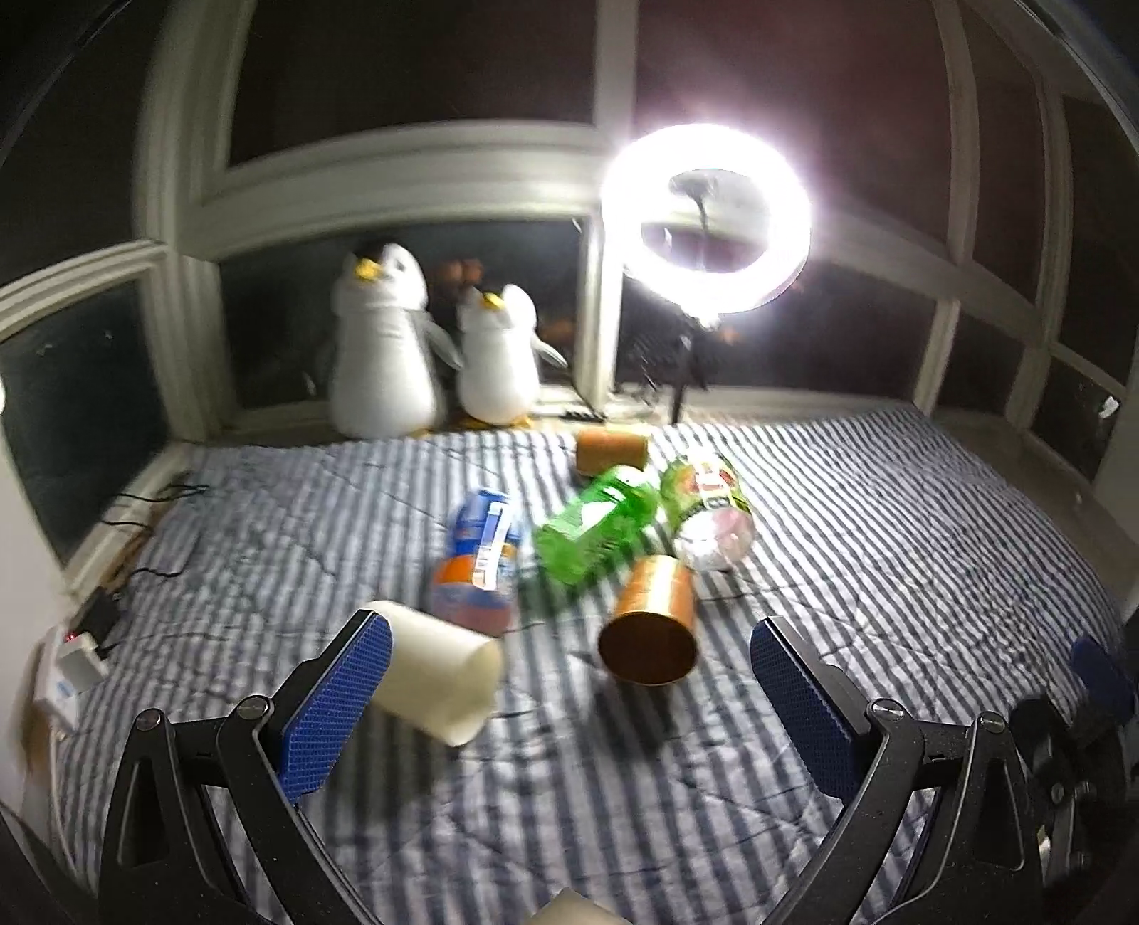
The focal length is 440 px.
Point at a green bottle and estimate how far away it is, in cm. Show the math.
Position in the image: (618, 502)
Opposite edges: (546, 569), (651, 477)
Size in pixels = √((651 − 546)² + (569 − 477)²) = 140 px
Actual size ≈ 13.5 cm
Depth = focal length × actual size ÷ size in pixels = 440 × 13.5 ÷ 140 = 42.4 cm
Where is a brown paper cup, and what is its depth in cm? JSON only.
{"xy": [646, 644], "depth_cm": 30.9}
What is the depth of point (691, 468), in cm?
41.6
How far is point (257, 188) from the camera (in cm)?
41.5
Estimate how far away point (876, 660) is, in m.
0.305
